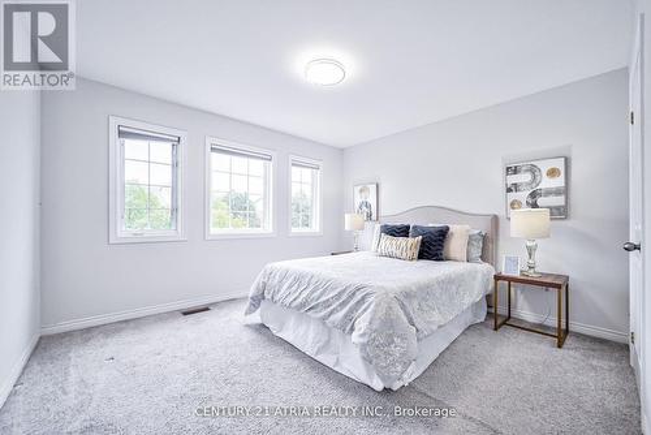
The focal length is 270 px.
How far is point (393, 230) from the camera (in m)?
3.477
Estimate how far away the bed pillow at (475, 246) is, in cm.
307.0
